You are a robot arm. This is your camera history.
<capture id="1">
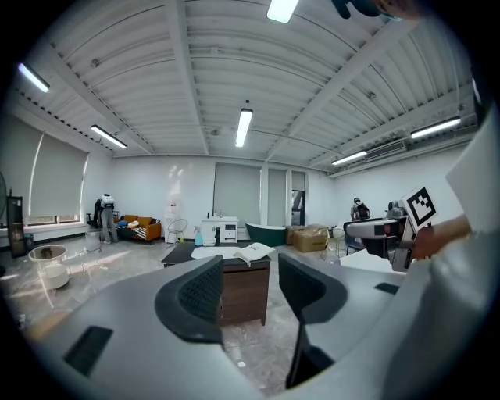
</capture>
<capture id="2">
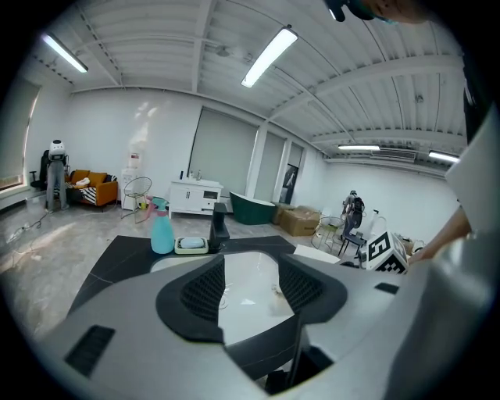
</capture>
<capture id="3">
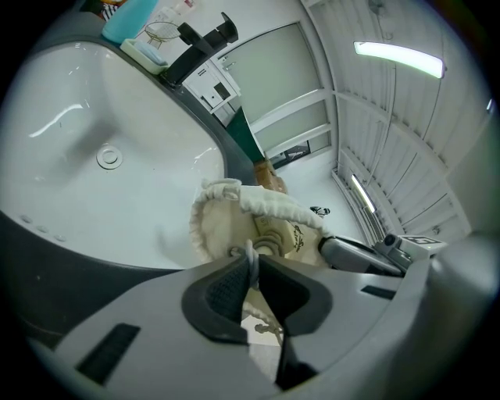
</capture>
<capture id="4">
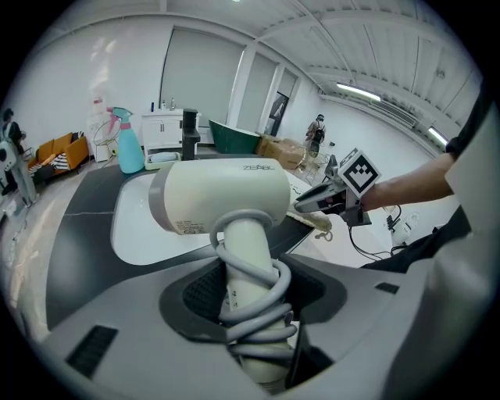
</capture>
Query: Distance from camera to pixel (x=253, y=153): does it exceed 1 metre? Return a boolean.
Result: true
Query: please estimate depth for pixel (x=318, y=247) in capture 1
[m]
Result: ~2.70 metres
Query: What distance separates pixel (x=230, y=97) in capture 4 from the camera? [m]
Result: ~2.17 metres
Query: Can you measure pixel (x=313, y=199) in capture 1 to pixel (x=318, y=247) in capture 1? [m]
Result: ~2.02 metres
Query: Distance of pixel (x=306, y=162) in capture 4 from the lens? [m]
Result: ~2.79 metres
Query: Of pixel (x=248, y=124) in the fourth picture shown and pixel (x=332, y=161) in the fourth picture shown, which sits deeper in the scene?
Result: pixel (x=248, y=124) in the fourth picture shown
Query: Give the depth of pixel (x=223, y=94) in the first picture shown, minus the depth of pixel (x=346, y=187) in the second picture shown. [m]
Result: -2.04 metres
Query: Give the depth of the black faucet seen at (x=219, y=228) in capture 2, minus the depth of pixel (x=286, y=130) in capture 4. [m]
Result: -3.08 metres
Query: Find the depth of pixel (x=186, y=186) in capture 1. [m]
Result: ~3.31 metres
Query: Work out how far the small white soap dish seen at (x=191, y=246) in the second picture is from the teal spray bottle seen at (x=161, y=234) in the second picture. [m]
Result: ~0.12 metres
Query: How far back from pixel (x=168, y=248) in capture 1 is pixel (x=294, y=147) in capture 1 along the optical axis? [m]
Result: ~0.62 metres
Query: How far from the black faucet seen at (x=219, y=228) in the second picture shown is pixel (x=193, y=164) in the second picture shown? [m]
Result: ~2.60 metres
